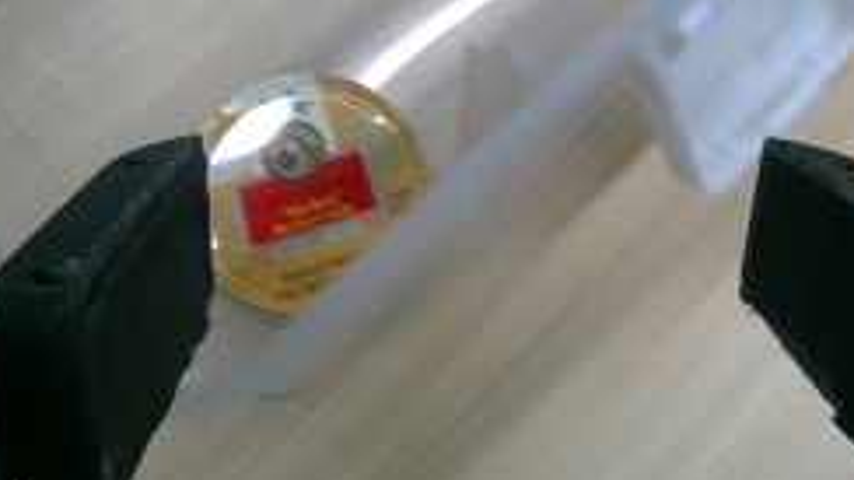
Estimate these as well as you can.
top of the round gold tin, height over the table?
1 in
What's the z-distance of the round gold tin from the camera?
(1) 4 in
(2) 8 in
(2)
